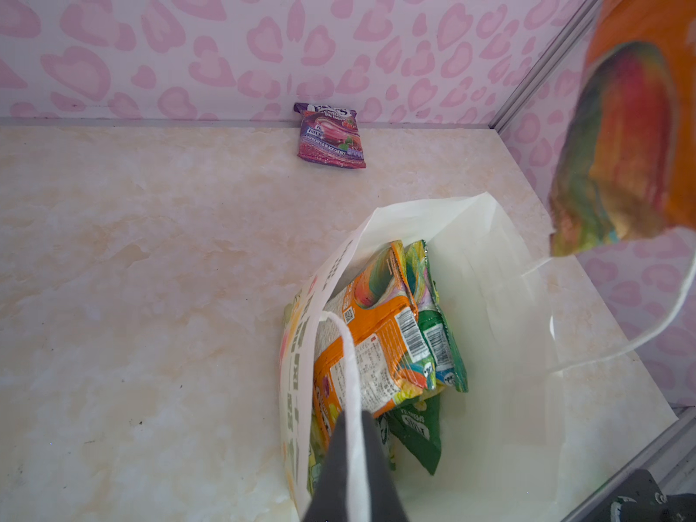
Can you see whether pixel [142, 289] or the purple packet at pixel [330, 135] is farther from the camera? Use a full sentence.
Between the purple packet at pixel [330, 135] and pixel [142, 289], the one that lies farther from the camera is the purple packet at pixel [330, 135].
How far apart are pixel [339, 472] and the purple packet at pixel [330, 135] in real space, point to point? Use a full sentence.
As the crow flies, pixel [339, 472] to the purple packet at pixel [330, 135] is 541mm.
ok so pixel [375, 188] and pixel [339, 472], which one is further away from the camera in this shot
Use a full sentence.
Of the two, pixel [375, 188] and pixel [339, 472], the farther is pixel [375, 188].
